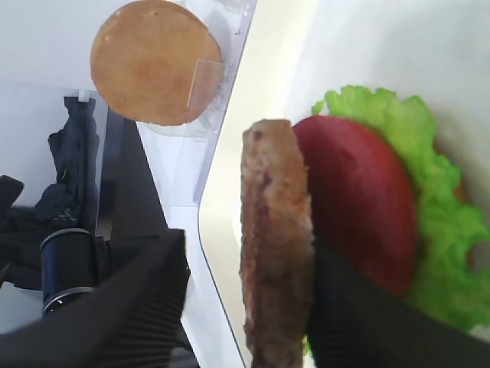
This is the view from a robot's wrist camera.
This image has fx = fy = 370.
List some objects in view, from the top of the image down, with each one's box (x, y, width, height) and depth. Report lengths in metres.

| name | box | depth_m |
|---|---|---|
| brown round bun | [90, 0, 133, 126] | 0.273 |
| clear plastic holder | [148, 0, 108, 207] | 0.293 |
| green lettuce leaf | [312, 86, 178, 245] | 0.107 |
| red tomato slice | [293, 116, 124, 180] | 0.125 |

